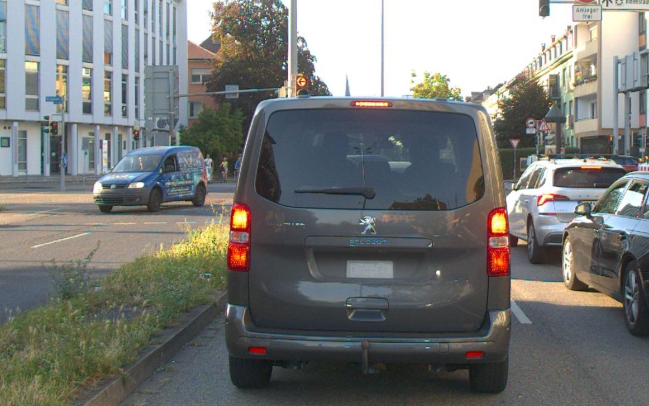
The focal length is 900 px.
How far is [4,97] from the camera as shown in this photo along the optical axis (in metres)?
61.2

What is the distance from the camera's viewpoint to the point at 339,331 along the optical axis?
5.53 metres

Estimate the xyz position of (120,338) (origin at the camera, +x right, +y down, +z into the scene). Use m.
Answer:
(-1.48, 0.94, 6.79)

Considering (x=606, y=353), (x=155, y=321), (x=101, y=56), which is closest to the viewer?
(x=606, y=353)

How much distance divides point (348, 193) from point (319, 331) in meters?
0.81

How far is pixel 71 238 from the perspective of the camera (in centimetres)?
1826

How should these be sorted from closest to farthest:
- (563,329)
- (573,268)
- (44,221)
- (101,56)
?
(563,329), (573,268), (44,221), (101,56)

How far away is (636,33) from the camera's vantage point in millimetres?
64861

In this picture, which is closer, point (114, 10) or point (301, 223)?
point (301, 223)

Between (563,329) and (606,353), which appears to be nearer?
(606,353)

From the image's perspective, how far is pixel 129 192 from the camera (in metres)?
26.0

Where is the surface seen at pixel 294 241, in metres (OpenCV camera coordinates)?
(-0.18, 0.22, 5.51)

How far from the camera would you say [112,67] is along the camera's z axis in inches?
2726

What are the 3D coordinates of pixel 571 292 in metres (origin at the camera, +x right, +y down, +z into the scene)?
(2.91, 1.01, 10.51)

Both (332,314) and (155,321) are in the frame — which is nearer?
(332,314)

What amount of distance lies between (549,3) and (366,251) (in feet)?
58.0

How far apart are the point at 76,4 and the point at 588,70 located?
130ft

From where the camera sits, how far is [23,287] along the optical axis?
437 inches

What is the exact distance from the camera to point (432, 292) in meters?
5.49

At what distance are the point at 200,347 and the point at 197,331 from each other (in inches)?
20.2

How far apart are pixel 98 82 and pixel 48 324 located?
62787mm

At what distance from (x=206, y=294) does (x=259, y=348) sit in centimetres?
360

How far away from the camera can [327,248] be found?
216 inches
